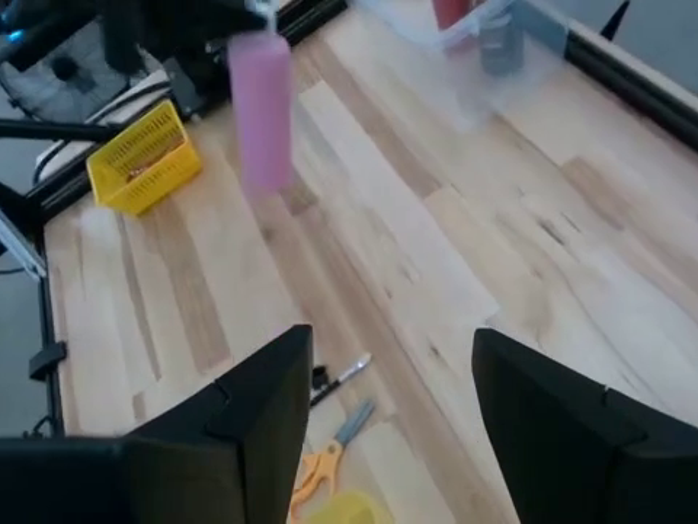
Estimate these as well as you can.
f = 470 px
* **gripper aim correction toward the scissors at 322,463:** 3.7 cm to the left, then 26.2 cm down
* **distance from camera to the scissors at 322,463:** 42.6 cm
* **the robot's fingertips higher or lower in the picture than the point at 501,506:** higher
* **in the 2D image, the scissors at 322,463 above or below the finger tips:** below
